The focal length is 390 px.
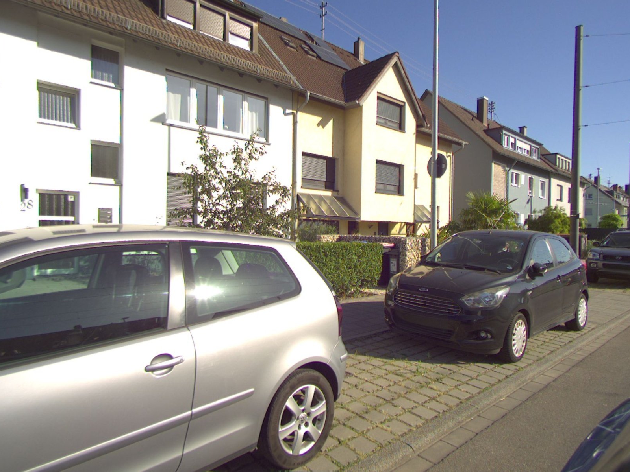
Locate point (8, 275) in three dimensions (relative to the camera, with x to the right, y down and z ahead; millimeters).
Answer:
(-1303, 163, 1604)

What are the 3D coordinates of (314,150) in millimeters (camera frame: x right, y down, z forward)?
(-23, -3231, 15278)

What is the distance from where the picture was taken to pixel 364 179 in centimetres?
1582

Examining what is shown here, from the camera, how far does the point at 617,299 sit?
922 cm

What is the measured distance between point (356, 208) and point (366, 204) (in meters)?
0.41

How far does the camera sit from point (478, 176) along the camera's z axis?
2741cm

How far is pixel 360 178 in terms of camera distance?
52.0ft

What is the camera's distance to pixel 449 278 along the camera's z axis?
4.87 metres

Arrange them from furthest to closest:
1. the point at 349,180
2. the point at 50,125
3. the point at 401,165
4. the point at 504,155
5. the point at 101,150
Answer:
the point at 504,155 > the point at 401,165 > the point at 349,180 > the point at 101,150 > the point at 50,125

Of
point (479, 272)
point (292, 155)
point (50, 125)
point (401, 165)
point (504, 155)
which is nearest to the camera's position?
point (479, 272)

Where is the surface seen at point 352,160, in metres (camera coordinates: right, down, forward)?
(1.54, -3.01, 16.16)

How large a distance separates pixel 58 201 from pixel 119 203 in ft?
4.69

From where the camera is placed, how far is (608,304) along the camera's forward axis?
8.63 m

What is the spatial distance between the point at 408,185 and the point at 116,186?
1222 centimetres

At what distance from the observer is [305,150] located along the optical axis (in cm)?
1493

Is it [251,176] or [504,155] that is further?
[504,155]

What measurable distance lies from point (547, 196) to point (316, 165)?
88.2 ft

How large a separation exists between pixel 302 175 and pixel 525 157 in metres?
20.5

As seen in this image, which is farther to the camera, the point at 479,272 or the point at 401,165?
the point at 401,165

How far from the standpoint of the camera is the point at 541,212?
94.0 feet

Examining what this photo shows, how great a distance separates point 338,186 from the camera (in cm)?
1635

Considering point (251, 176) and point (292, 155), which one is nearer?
point (251, 176)

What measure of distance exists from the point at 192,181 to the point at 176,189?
234cm
